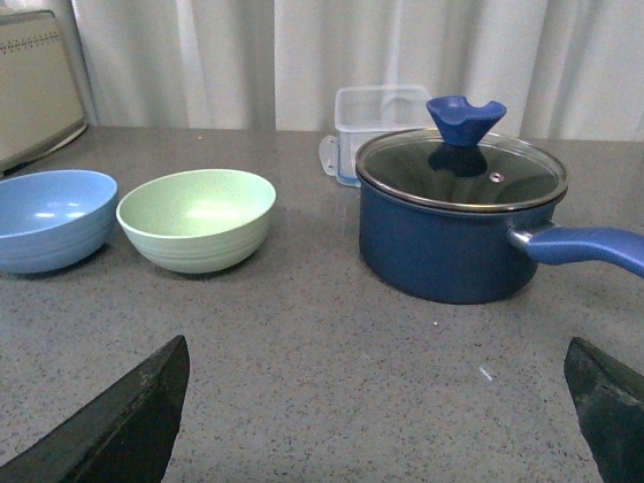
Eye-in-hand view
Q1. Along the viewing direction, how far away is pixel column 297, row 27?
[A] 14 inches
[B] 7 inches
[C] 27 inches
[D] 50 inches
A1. [C]

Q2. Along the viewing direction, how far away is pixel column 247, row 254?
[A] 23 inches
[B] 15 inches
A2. [B]

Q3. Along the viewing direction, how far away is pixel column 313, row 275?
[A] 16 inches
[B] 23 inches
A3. [A]

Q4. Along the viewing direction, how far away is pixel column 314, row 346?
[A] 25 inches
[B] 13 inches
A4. [B]

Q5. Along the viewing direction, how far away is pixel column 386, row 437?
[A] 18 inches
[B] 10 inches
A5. [B]

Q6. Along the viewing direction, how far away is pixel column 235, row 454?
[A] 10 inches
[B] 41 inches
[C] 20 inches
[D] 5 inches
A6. [A]

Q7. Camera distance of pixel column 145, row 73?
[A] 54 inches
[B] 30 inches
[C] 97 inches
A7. [B]

